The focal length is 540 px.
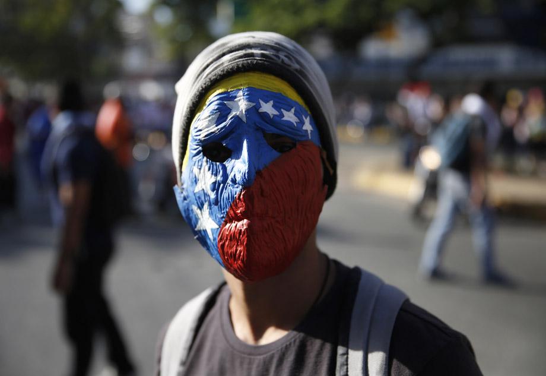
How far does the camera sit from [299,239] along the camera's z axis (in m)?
1.23

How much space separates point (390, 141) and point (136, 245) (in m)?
16.2

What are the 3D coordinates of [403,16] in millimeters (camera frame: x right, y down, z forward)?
(6286, -8247, 26109)

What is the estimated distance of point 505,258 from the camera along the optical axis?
607cm

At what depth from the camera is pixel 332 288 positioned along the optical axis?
1335 millimetres

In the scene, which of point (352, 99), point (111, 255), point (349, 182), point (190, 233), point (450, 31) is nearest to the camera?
point (111, 255)

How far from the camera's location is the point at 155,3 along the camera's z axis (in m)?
33.8

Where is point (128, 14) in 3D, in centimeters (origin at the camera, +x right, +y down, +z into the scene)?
(-1604, -1924, 6006)

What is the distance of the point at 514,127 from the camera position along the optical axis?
13969 mm

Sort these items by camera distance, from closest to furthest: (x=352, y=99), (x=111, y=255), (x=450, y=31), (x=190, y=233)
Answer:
(x=111, y=255), (x=190, y=233), (x=450, y=31), (x=352, y=99)

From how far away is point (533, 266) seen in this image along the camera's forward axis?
18.9 ft

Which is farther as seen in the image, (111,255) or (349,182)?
(349,182)

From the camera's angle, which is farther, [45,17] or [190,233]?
[45,17]

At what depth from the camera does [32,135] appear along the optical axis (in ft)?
26.8

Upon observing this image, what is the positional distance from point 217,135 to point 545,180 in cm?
1049

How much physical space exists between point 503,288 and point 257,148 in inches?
181

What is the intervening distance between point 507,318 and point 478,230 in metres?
1.06

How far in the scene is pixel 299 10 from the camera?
18.8 metres

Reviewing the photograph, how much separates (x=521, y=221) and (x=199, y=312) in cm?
740

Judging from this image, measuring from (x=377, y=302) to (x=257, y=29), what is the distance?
18.7m

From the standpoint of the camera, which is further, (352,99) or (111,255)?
(352,99)

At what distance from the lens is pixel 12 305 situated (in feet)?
16.1

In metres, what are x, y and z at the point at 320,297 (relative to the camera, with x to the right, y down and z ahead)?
(0.12, 0.27, 1.35)
